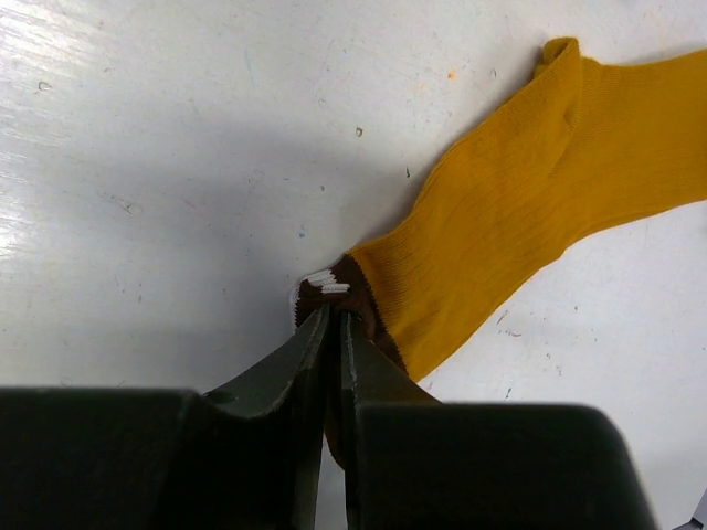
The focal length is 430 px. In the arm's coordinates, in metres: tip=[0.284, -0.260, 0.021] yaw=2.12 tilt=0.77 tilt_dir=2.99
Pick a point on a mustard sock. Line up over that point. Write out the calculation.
Mustard sock: pixel (598, 146)
Going straight down, the gripper lands at: (328, 314)
Offset right in the picture ≈ 0.148 m
Offset up in the picture ≈ 0.056 m
Picture right, in the arm's axes = (cos(yaw), sin(yaw)) = (cos(2.12), sin(2.12)) = (-0.522, 0.853)
Picture up, in the arm's axes = (-sin(yaw), cos(yaw)) = (-0.853, -0.522)
Move = offset right * picture right + offset up * picture up = 0.148 * (-0.522, 0.853) + 0.056 * (-0.853, -0.522) = (-0.125, 0.097) m
Goal = tip + move = (0.284, -0.260) + (-0.125, 0.097) = (0.159, -0.163) m
Length of the move = sqrt((-0.125)^2 + 0.097^2) = 0.158 m
Lined up already (within 0.02 m)? 0.158 >= 0.02, so no
